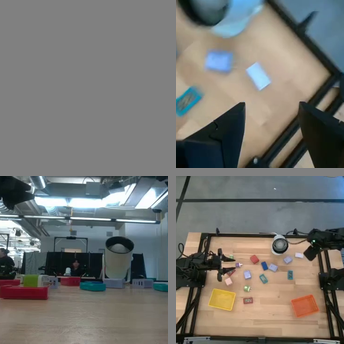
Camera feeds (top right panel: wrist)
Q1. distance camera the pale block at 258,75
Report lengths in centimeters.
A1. about 37.4 centimeters

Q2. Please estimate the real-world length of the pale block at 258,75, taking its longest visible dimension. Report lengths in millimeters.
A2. about 63 millimeters

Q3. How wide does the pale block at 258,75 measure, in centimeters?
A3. about 3.8 centimeters

